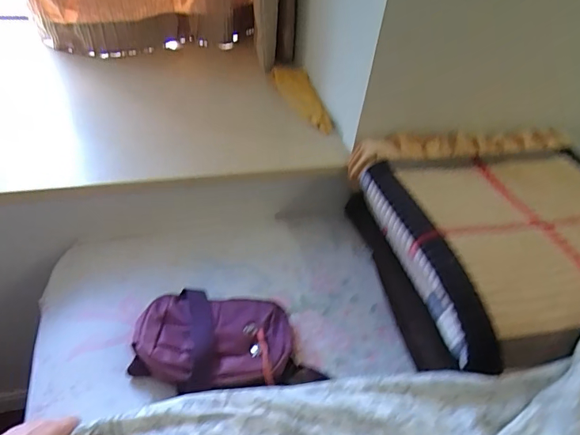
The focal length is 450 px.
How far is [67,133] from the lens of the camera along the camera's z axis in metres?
1.178

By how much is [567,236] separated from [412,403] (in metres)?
0.369

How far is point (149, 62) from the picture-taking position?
3.878 ft

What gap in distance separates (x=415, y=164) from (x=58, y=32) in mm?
919

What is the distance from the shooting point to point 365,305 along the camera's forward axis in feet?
2.573

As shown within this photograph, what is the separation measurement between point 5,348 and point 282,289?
1.923 feet

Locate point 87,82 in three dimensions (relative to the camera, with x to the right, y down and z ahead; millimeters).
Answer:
(-531, -353, 1174)

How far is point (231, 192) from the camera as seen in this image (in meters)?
0.883

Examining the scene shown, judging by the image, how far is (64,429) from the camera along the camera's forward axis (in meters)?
0.574

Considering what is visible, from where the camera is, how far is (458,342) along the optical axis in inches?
23.97

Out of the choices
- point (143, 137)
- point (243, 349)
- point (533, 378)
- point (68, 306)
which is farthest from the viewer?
point (143, 137)

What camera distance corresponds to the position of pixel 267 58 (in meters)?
1.217

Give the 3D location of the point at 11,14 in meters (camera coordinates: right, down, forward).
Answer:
(-0.706, -0.514, 1.136)

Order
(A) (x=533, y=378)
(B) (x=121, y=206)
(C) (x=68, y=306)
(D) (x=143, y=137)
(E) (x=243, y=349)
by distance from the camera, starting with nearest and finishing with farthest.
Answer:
(A) (x=533, y=378)
(E) (x=243, y=349)
(C) (x=68, y=306)
(B) (x=121, y=206)
(D) (x=143, y=137)

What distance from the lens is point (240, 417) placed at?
1.847ft

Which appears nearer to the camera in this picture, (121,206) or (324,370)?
(324,370)

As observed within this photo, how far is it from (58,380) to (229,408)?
0.871 feet

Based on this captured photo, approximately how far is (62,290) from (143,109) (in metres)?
0.596

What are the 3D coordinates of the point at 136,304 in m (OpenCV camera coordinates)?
(-0.245, 0.140, 0.715)

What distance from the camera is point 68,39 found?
1121 mm

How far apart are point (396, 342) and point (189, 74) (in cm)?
89.3

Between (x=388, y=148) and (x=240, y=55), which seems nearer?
(x=388, y=148)

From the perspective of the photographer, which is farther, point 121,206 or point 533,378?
point 121,206
